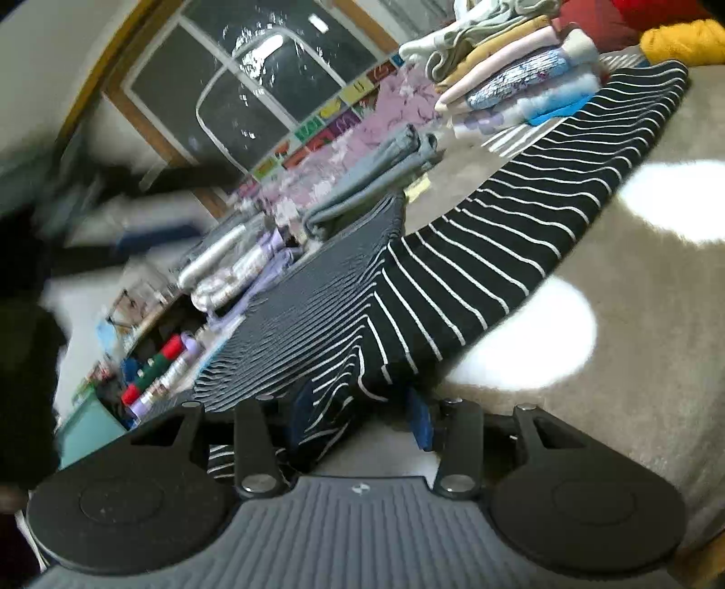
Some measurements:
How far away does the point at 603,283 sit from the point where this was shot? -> 10.4 cm
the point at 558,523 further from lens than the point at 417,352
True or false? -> False
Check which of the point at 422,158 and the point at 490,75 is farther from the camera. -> The point at 422,158
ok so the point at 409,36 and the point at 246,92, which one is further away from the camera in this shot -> The point at 246,92
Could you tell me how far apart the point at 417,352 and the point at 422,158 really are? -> 38.7 cm
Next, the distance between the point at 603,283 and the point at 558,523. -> 9.8 cm
